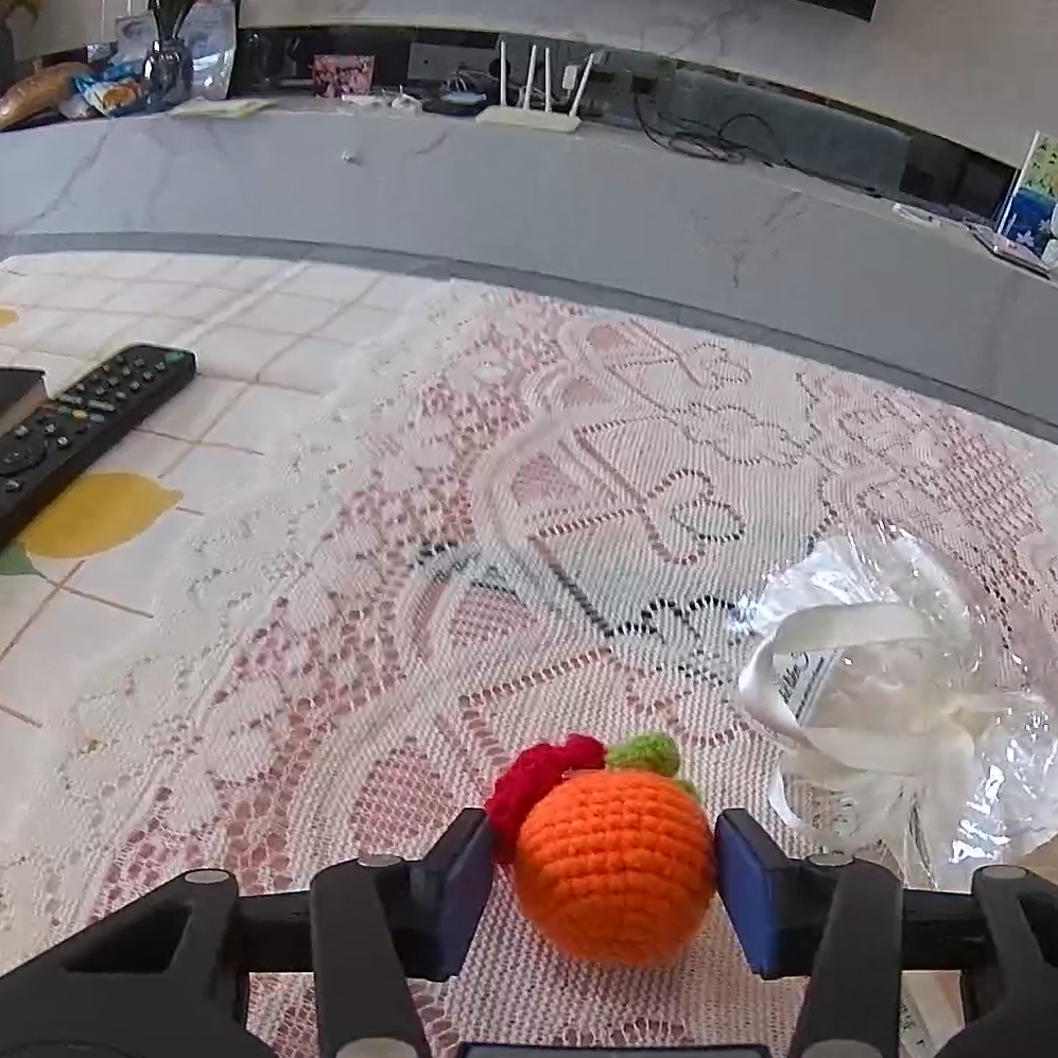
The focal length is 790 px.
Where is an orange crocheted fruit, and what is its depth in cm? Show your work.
Position in the image: (618, 848)
Opposite edges: (614, 769), (614, 965)
Span in pixels = 965 - 769 = 196 px
Physical span ≈ 3.5 cm
Distance = focal length × physical span / span in pixels = 790 × 3.5 / 196 = 14.1 cm
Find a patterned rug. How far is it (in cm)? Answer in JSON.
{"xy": [523, 522], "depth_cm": 26.0}
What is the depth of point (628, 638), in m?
0.232
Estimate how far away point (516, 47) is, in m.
1.305
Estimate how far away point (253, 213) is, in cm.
140.2
